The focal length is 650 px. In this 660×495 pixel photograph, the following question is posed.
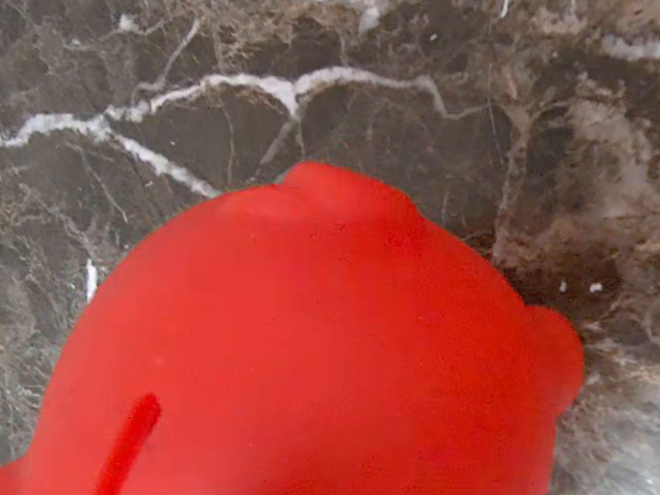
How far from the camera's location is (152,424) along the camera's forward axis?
0.356ft

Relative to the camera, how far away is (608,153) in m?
0.156

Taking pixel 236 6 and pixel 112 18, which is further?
pixel 112 18

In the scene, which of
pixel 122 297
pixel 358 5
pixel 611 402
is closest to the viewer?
pixel 122 297

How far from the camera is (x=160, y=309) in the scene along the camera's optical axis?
4.56 inches

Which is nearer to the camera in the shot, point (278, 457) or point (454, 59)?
point (278, 457)

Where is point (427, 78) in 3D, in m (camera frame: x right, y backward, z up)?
(0.030, -0.193, 0.046)

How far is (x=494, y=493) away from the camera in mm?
110

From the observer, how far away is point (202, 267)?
117mm

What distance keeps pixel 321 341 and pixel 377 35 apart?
4.93 inches

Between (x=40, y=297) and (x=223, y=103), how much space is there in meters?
0.132

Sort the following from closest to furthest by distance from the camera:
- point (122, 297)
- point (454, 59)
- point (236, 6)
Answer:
point (122, 297)
point (454, 59)
point (236, 6)

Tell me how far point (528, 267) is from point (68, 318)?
21.3 centimetres

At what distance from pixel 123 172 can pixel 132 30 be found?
51mm

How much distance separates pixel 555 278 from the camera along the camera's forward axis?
0.543 feet

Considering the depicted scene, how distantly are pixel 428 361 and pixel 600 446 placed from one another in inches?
3.07

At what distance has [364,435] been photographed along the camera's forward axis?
0.103m

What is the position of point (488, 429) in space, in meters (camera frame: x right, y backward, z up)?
(0.028, -0.111, -0.030)

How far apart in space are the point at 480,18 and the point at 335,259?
0.101m

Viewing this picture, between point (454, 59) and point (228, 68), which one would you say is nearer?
point (454, 59)

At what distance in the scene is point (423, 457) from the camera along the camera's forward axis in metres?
0.104

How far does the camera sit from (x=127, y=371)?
11.4 cm

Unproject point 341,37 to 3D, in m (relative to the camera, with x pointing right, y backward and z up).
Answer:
(0.006, -0.215, 0.062)
